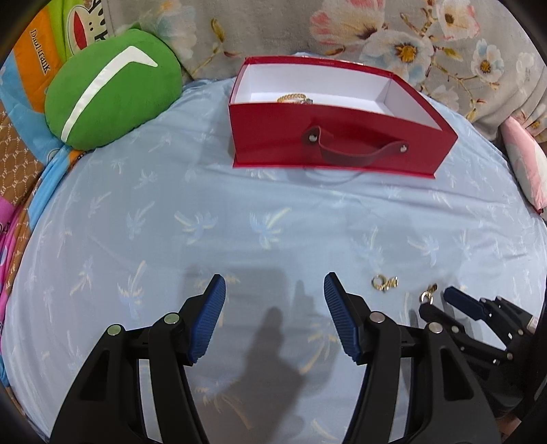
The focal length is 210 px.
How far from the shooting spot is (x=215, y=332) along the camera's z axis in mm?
151

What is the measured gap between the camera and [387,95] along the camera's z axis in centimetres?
37.3

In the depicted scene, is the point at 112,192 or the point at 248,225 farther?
the point at 112,192

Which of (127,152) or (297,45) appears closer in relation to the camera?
(127,152)

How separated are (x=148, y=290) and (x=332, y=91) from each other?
48.5 cm

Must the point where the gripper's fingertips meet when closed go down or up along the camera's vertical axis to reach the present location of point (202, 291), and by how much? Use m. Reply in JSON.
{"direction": "down", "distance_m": 0.027}

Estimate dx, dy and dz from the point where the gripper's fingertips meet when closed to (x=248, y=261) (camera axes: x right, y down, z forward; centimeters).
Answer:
(-2.2, 0.1, 6.0)

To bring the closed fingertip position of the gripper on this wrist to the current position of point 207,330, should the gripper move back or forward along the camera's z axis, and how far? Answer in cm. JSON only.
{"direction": "back", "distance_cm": 4.8}

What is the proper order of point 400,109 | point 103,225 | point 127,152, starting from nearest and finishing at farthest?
point 103,225 → point 127,152 → point 400,109

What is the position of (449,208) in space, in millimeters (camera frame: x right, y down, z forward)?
(265, -20, 235)

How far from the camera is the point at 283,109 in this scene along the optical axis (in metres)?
0.20

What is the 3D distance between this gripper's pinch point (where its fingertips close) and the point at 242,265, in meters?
0.06

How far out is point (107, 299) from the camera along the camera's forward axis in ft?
0.51

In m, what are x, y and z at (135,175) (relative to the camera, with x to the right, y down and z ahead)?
(-0.210, -0.071, 0.265)

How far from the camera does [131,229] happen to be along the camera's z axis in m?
0.21

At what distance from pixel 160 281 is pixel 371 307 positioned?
19.7 cm

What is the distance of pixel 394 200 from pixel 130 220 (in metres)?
0.33

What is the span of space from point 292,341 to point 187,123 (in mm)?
385

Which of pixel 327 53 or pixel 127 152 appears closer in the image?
pixel 127 152

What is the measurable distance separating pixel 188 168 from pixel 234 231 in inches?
5.02

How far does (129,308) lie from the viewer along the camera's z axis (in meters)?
0.15

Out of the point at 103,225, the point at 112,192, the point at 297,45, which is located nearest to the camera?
the point at 103,225

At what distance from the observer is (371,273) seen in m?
0.18

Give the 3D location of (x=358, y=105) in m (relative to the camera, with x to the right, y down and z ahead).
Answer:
(0.184, -0.254, 0.380)

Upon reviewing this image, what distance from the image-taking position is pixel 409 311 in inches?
6.19

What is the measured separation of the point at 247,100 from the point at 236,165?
0.533 feet

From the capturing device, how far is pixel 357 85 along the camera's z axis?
1.205ft
